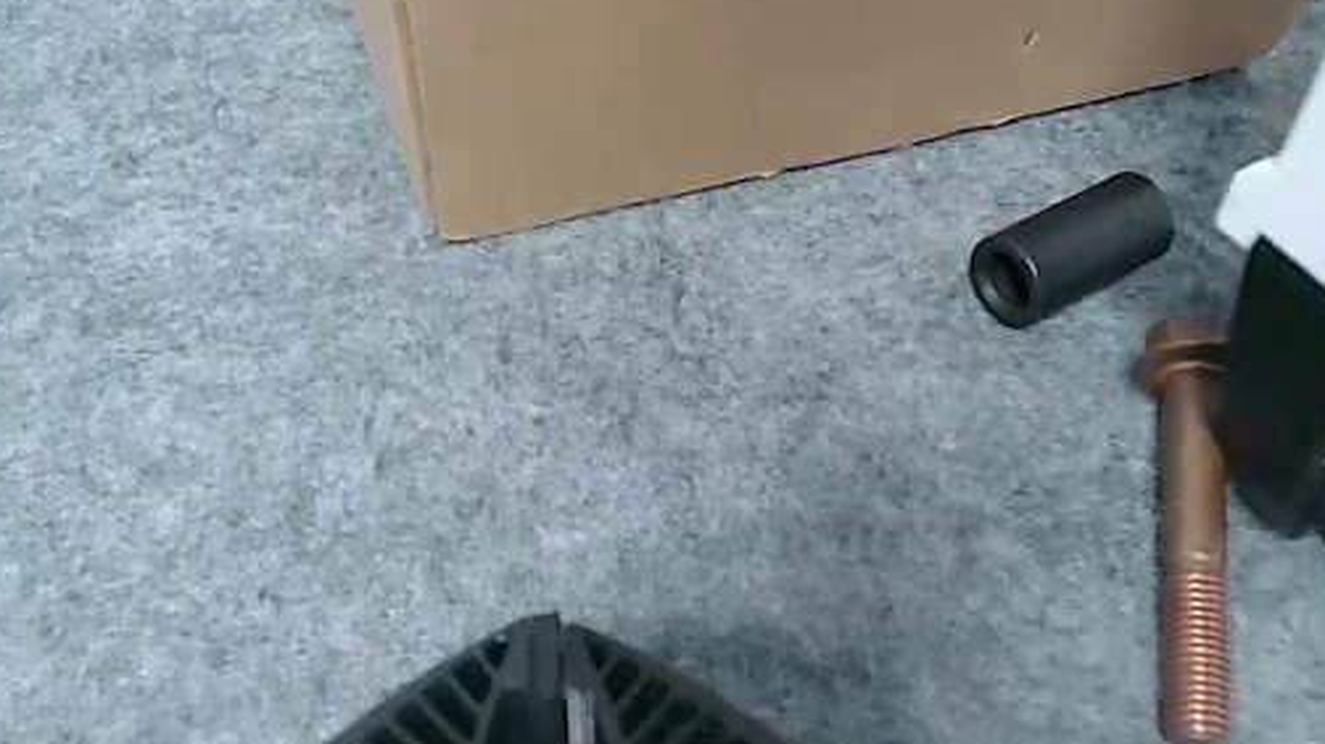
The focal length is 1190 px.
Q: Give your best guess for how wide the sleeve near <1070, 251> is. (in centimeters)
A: Maybe 1.7 centimeters.
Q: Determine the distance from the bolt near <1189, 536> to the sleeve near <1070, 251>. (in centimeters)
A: About 5.4 centimeters apart.
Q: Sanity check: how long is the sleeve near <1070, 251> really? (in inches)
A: Approximately 1.5 inches.
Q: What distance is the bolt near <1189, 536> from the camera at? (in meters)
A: 0.190 meters or so.
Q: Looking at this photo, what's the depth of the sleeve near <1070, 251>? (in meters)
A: Close to 0.210 meters.
